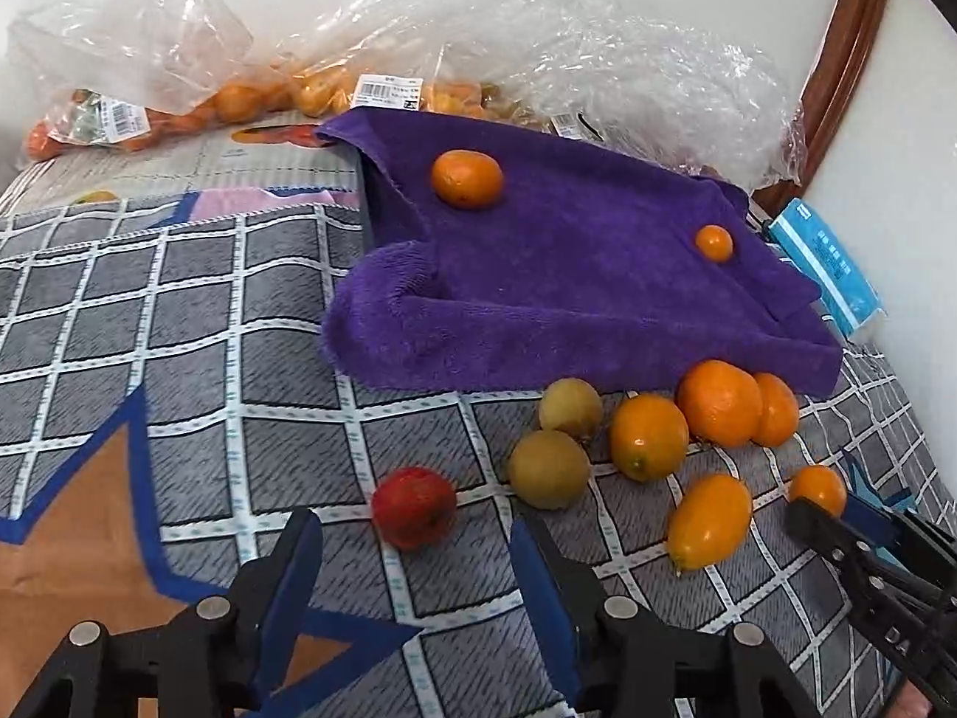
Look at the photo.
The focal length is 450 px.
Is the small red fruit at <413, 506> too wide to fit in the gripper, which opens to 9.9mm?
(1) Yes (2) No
(1) Yes
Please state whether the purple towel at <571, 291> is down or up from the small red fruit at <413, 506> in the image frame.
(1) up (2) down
(1) up
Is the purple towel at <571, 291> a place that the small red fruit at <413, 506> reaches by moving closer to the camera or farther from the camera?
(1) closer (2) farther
(2) farther
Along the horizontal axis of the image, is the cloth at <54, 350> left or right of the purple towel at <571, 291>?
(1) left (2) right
(1) left
